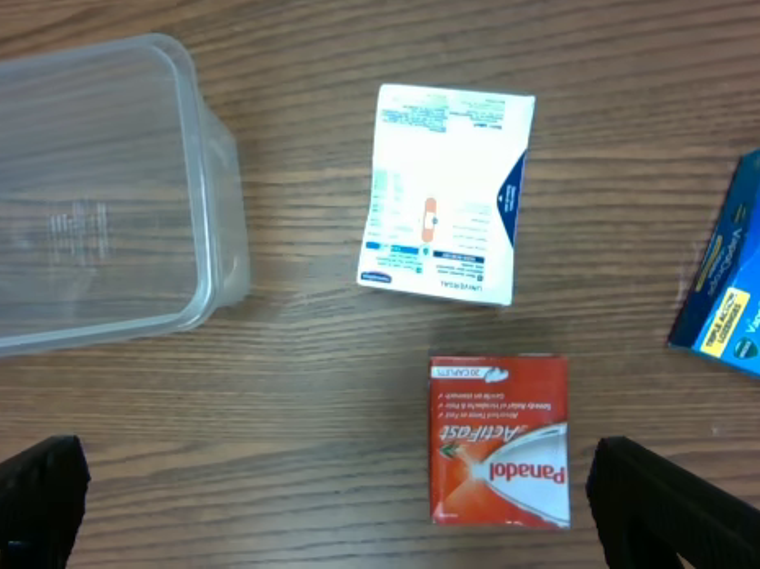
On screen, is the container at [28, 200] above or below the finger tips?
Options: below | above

above

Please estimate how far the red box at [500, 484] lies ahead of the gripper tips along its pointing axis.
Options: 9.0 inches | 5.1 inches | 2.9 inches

5.1 inches

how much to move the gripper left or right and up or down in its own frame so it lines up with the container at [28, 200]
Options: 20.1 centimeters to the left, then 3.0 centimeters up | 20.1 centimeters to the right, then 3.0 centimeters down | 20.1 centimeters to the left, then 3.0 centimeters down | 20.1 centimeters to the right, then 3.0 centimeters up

20.1 centimeters to the left, then 3.0 centimeters down

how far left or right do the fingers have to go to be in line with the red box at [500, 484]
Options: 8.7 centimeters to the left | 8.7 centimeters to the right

8.7 centimeters to the right

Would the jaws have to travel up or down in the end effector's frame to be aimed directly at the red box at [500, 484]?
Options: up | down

down

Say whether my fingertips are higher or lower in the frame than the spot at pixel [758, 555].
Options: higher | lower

higher

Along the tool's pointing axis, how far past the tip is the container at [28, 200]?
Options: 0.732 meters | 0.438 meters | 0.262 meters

0.262 meters

